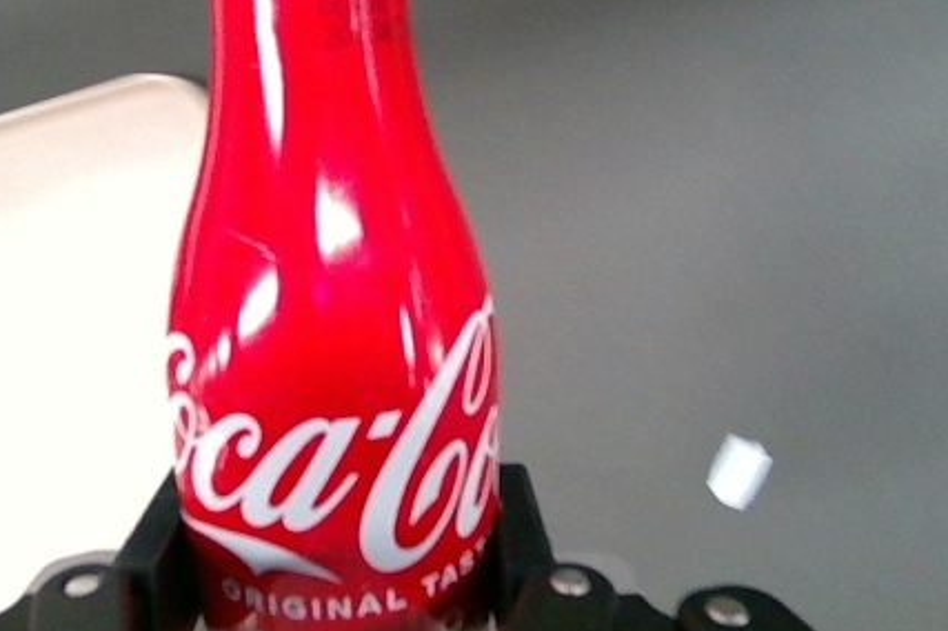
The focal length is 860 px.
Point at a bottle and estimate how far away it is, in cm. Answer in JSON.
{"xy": [329, 349], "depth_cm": 10.7}
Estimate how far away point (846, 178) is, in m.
0.400
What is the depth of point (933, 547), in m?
0.401
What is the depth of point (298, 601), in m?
0.116
